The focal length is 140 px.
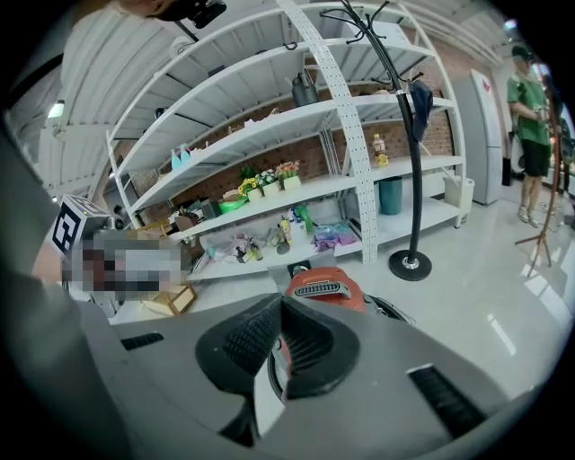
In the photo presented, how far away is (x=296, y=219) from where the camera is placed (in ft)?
3.391

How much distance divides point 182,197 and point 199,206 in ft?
1.846

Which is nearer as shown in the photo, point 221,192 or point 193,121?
point 193,121

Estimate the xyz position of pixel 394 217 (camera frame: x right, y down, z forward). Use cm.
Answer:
(88.2, -9.3, 92.1)

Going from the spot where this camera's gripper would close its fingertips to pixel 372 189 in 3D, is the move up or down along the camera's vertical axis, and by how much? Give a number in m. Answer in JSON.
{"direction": "up", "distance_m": 0.283}

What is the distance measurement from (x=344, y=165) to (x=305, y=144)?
586 millimetres

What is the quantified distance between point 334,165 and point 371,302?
116.6 cm

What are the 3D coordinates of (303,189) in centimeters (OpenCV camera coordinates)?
(11.1, -25.0, 81.8)

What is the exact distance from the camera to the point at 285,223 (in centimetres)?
105.0

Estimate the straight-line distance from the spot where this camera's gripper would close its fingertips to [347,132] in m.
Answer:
0.792

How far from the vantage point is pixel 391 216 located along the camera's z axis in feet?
3.162

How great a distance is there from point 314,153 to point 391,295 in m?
1.295

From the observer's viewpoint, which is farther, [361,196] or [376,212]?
[376,212]

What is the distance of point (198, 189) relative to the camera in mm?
1433

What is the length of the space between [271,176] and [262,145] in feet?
1.249

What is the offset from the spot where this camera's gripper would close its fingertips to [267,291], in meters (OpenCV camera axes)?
(-0.130, 0.419, 0.869)

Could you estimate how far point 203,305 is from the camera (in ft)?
3.273

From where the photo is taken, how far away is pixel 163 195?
1.107 m

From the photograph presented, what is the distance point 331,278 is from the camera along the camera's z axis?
35.5cm

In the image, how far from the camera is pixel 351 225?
120.2 cm

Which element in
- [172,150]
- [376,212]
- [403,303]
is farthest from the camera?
[376,212]

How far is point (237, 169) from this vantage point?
51.88 inches

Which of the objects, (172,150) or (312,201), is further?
(312,201)

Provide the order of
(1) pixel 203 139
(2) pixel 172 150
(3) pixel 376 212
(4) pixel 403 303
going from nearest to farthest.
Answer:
1. (4) pixel 403 303
2. (2) pixel 172 150
3. (3) pixel 376 212
4. (1) pixel 203 139

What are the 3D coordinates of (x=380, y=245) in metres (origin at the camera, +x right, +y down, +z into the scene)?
(0.776, 0.133, 0.974)

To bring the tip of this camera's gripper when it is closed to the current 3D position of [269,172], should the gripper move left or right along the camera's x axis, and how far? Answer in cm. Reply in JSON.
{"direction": "left", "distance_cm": 11.0}

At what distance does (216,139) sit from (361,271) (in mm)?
1767
